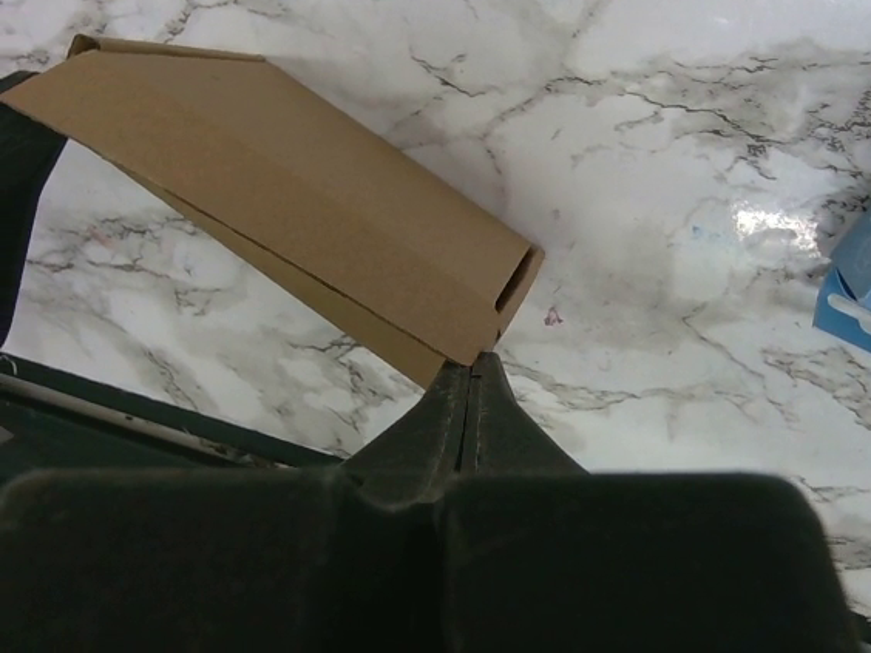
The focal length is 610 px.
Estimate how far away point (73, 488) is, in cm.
3.4
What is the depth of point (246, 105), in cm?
18.3
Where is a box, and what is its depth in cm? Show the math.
Position in the image: (269, 167)
Edge pixels: (74, 40), (502, 330)
Apparent size = √((502 - 74)² + (330 - 40)²) = 517 px
Actual size ≈ 13.3 cm
Distance from the camera = focal length · actual size / apparent size = 610 · 13.3 / 517 = 15.7 cm
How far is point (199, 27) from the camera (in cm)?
22.9
